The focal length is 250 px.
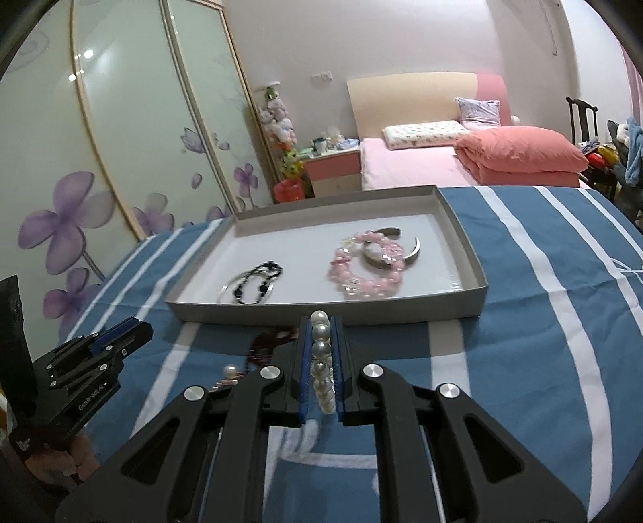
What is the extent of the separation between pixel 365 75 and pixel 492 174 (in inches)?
57.57

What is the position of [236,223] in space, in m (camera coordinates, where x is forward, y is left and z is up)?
(0.401, 0.144, 0.064)

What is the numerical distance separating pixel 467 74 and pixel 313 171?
66.13 inches

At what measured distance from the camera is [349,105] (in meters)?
1.85

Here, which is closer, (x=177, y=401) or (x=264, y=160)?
(x=177, y=401)

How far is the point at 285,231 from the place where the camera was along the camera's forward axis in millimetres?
369

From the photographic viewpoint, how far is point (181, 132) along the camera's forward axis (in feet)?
3.81

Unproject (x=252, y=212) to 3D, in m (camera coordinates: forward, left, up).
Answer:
(0.390, 0.113, 0.079)

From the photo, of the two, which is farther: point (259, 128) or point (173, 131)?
point (259, 128)

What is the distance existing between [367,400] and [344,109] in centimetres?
227.7

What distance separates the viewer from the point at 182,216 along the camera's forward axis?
1.20m

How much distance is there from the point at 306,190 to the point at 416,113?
3.935 feet

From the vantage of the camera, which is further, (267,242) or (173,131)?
(173,131)

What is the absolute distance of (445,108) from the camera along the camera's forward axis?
1.62m

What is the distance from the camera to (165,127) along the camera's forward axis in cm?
103.0

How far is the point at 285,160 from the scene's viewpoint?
204.0 centimetres

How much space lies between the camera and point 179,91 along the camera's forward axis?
1.07 m

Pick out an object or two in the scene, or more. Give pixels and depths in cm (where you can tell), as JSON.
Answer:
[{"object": "metal cuff", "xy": [402, 250], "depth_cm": 24.0}, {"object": "pink bead bracelet", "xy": [368, 269]}, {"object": "white pearl bracelet", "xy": [322, 362]}]
